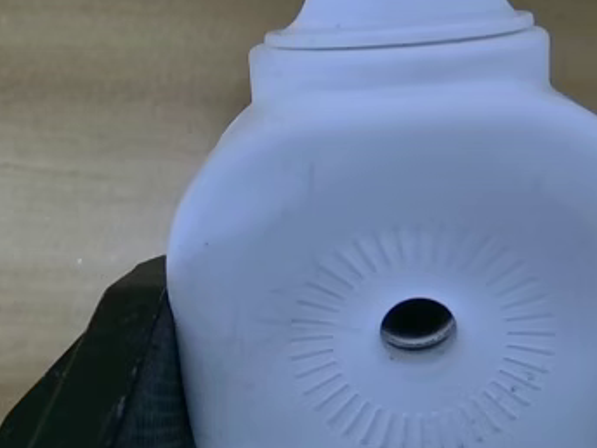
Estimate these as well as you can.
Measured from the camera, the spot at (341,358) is 3.2 in away.
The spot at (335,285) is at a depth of 3.0 in.
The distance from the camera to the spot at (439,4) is 2.8 in.
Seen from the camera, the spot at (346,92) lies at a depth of 2.8 in.
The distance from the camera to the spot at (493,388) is 3.1 in.
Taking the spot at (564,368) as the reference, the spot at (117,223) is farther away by 2.1 in.
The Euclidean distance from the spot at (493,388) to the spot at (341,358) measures 0.7 in.
